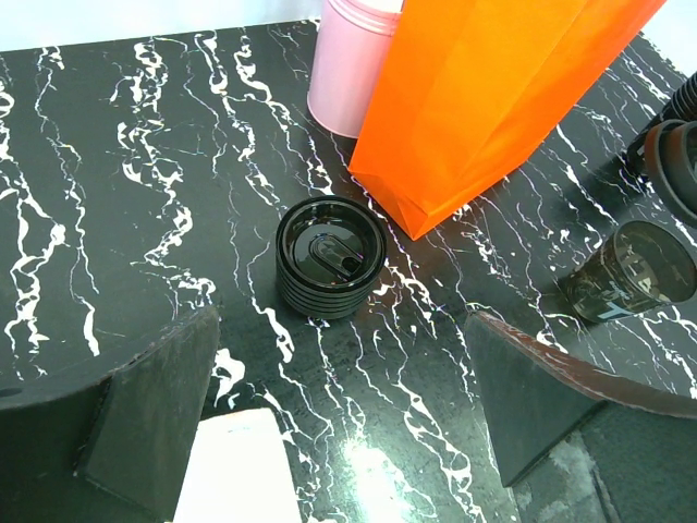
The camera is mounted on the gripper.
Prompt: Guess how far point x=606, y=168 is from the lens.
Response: It's 0.571m away.

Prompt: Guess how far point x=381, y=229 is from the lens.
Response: It's 0.351m away.

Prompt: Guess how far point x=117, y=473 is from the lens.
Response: It's 0.083m away.

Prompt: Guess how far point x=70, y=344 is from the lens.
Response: It's 0.336m away.

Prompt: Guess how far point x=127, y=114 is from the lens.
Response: It's 0.447m away.

